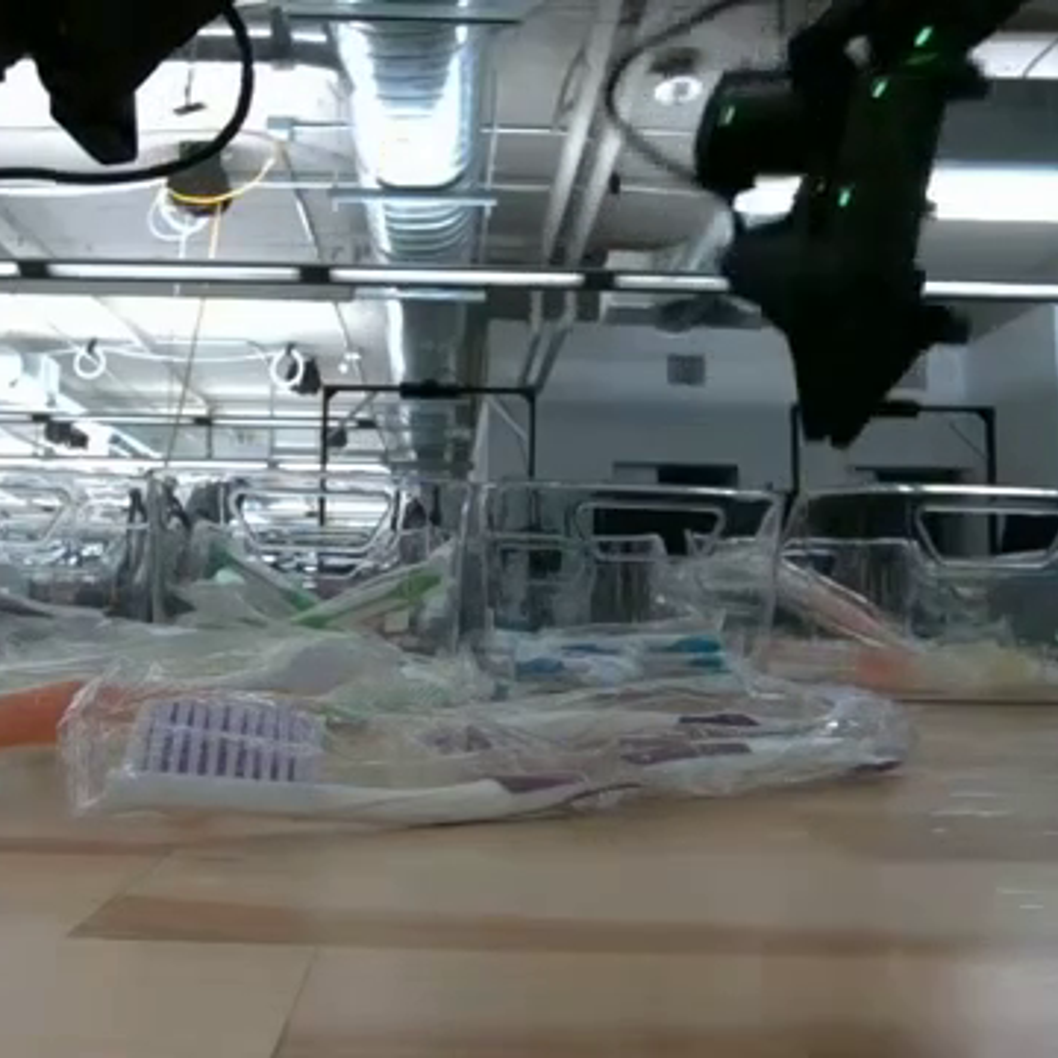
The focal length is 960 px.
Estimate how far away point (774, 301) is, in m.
0.612
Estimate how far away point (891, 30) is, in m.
0.522
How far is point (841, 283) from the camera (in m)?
0.491
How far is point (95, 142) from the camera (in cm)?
37.4
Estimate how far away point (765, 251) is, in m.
0.494
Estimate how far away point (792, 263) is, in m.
0.481
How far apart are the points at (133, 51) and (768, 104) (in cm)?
38.4
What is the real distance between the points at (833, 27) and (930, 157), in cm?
8.9
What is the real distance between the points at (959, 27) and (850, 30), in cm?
6.2
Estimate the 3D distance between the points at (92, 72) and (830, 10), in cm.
41.0
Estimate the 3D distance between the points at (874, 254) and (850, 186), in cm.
4.2
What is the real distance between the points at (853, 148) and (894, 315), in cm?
10.4
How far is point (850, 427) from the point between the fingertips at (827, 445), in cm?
1.8
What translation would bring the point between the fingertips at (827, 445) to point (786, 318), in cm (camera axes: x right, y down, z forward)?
-3.3, -6.8, -2.5
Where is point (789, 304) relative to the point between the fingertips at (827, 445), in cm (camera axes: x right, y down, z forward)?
-3.2, -7.6, -2.6
